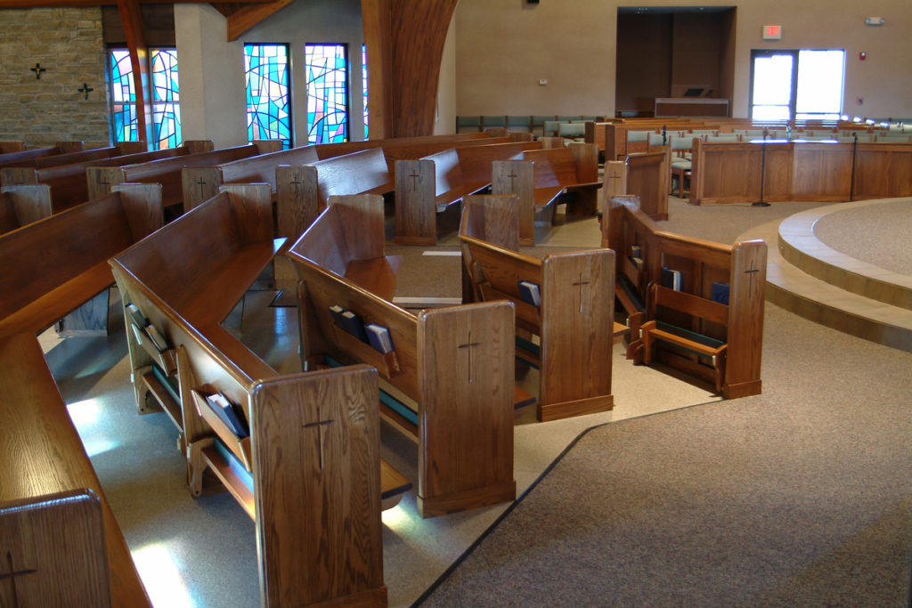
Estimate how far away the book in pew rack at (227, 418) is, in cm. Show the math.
Endpoints: (211, 393), (248, 436)
Actual span: about 13.8 cm
Apparent span = sqrt((248 - 211)^2 + (436 - 393)^2) = 57 px
Focal length: about 820 px
Depth = focal length * actual span / apparent span = 820 * 13.8 / 57 = 198.5 cm
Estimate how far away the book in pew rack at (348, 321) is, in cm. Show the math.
Endpoints: (329, 307), (367, 340)
Actual span: about 17.3 cm
Apparent span = sqrt((367 - 329)^2 + (340 - 307)^2) = 50 px
Depth = focal length * actual span / apparent span = 820 * 17.3 / 50 = 283.7 cm
